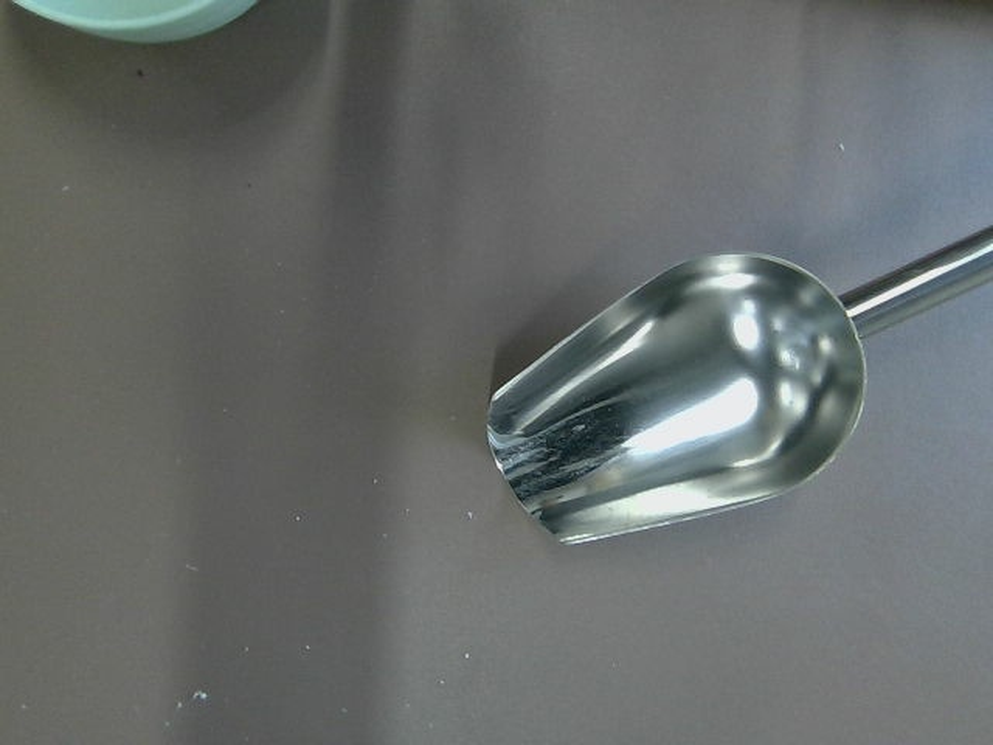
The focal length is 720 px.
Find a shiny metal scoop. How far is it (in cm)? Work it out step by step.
Location: (697, 387)
Endpoints: (719, 254), (779, 492)
Size in the image = sqrt((779 - 719)^2 + (492 - 254)^2) = 245 px
Physical size ≈ 9.6 cm
Distance from the camera = focal length * physical size / size in the image = 720 * 9.6 / 245 = 28.2 cm
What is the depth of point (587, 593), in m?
0.315
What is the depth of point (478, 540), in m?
0.313
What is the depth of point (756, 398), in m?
0.284
